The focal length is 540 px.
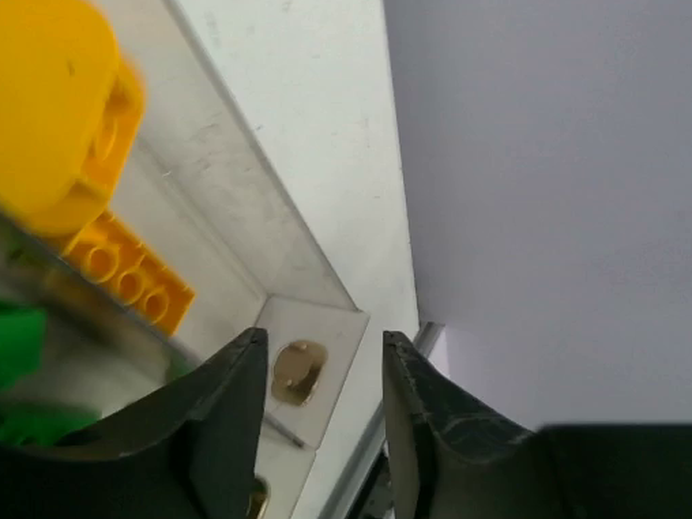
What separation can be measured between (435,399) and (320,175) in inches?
10.93

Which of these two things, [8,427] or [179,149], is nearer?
[8,427]

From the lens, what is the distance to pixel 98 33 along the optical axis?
0.497 ft

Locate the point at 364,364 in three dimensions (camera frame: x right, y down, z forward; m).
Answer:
(0.016, 0.094, 0.475)

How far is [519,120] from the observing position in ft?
1.54

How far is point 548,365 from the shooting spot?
0.63 metres

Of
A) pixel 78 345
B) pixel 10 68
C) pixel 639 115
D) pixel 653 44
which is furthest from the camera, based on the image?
pixel 639 115

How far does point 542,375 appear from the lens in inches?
25.50

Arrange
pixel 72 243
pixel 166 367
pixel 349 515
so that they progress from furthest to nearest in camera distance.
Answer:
1. pixel 349 515
2. pixel 166 367
3. pixel 72 243

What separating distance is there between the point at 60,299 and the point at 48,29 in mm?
96

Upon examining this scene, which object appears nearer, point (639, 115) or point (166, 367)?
point (166, 367)

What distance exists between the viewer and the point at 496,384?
0.69m

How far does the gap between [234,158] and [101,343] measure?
0.310 feet

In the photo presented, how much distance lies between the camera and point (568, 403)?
657 mm

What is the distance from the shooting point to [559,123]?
459 mm

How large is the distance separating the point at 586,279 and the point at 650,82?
7.94 inches

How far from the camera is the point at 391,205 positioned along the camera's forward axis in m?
0.47

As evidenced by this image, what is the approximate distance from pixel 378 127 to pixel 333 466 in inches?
11.18

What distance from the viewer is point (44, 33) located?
146 millimetres

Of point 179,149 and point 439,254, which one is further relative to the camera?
point 439,254

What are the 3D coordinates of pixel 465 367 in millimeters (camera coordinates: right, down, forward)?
(156, 141, 697)

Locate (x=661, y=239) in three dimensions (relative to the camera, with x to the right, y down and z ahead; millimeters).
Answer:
(285, -18, 483)

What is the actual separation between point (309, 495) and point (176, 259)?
257mm
